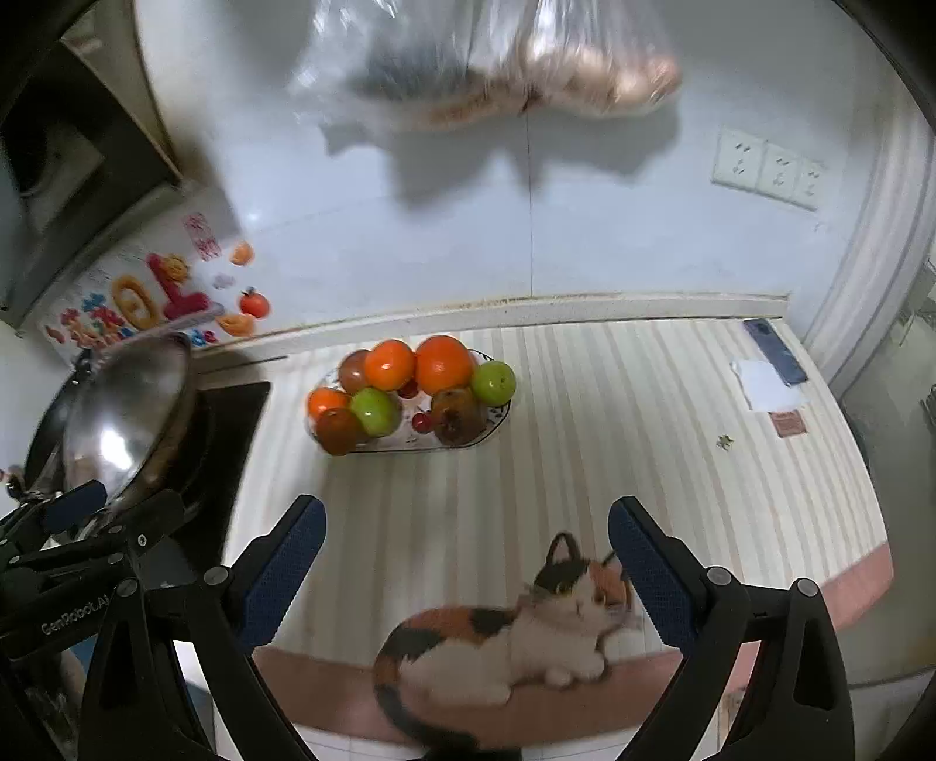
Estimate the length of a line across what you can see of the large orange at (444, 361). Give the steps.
Real size ≈ 7.1 cm
Endpoints: (415, 371), (471, 354)
Size in pixels = √((471 − 415)² + (371 − 354)²) = 59 px
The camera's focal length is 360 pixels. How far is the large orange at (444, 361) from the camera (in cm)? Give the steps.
Distance = focal length × real size / size in pixels = 360 × 7.1 / 59 = 43.3 cm
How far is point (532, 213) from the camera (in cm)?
41.6
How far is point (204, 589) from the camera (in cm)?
6.0
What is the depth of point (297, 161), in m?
0.34
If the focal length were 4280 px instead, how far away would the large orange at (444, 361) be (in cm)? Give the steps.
Distance = focal length × real size / size in pixels = 4280 × 7.1 / 59 = 515.1 cm
